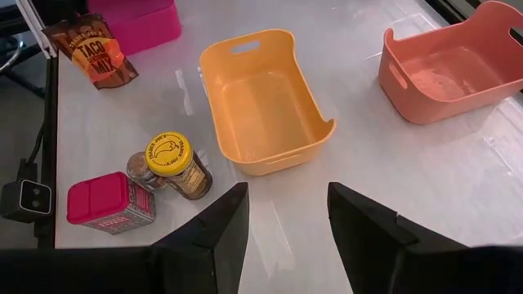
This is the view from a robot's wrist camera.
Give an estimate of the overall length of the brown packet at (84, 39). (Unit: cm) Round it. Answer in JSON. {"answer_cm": 11}
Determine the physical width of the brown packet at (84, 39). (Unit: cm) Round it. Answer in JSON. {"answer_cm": 7}
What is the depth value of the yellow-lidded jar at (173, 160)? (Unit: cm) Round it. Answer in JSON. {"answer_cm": 28}
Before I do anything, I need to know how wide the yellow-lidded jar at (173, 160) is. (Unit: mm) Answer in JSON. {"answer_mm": 43}
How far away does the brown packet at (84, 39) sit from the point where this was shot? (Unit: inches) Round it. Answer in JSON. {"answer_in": 15}
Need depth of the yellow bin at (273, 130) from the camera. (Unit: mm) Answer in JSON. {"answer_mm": 407}
